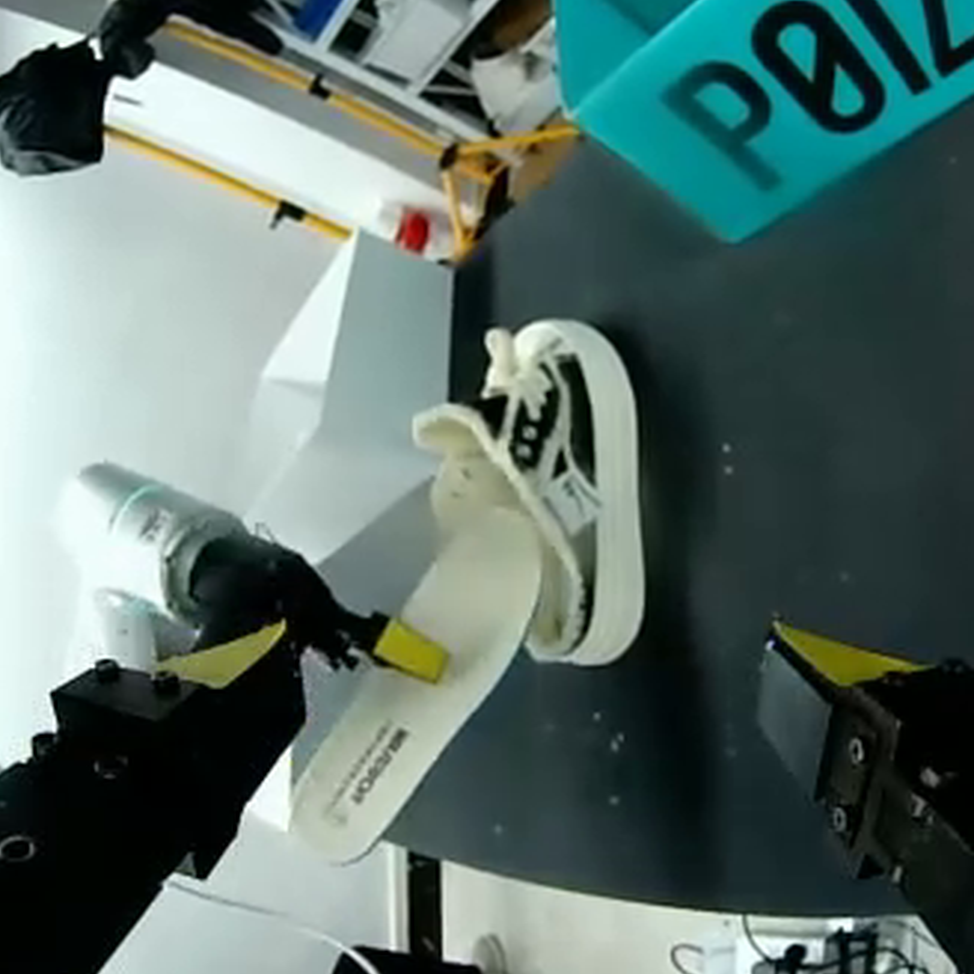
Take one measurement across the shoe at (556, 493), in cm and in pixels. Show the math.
Actual span ≈ 13.5 cm
Edges: (434, 498), (636, 490)
Apparent span = √((636 - 434)² + (498 - 490)²) = 202 px
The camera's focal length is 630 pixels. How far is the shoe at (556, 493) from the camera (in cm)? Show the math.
Depth = focal length × actual span / apparent span = 630 × 13.5 / 202 = 42.1 cm
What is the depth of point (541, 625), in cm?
37.4
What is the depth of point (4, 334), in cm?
137.3
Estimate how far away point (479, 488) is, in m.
0.41
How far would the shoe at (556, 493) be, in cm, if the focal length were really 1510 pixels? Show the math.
Depth = focal length × actual span / apparent span = 1510 × 13.5 / 202 = 100.9 cm
